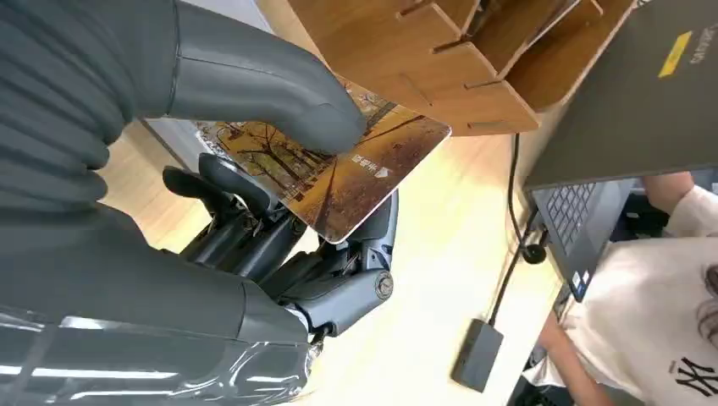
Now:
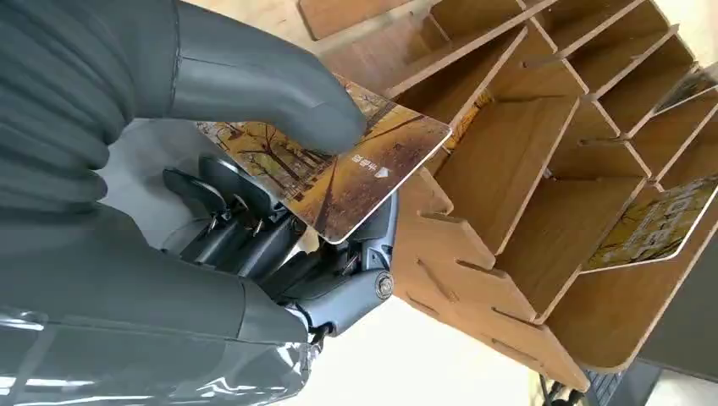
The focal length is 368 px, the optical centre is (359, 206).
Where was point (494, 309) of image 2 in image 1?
[465, 91]
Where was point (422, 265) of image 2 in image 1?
[405, 83]
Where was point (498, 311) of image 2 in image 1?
[468, 91]
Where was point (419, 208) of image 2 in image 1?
[398, 13]
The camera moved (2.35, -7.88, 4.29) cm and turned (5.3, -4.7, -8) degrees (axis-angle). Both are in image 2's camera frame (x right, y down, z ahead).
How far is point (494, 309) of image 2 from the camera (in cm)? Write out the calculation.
Same point in image 1: (465, 91)
Lens distortion: small
Corrected for the turn = (465, 91) rotated by (-5.3, 4.7, 8) degrees = (509, 142)
Parallax in y = 142 − 309 = -167 px
Pixels from centre = 142 − 206 = -64 px
Depth = (focal length × move down − pixels from centre × move ahead) / parallax = (368 × (-7.88) − (-64) × 4.29) / (-167) = (-2899.84 − (-274.56)) / (-167) = -2625.28 / (-167) = 15.7 cm
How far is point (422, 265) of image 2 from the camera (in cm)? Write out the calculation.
Same point in image 1: (405, 83)
Lens distortion: small
Corrected for the turn = (405, 83) rotated by (-5.3, 4.7, 8) degrees = (449, 128)
Parallax in y = 128 − 265 = -137 px
Pixels from centre = 128 − 206 = -78 px
Depth = (focal length × move down − pixels from centre × move ahead) / parallax = (368 × (-7.88) − (-78) × 4.29) / (-137) = (-2899.84 − (-334.62)) / (-137) = -2565.22 / (-137) = 18.7 cm
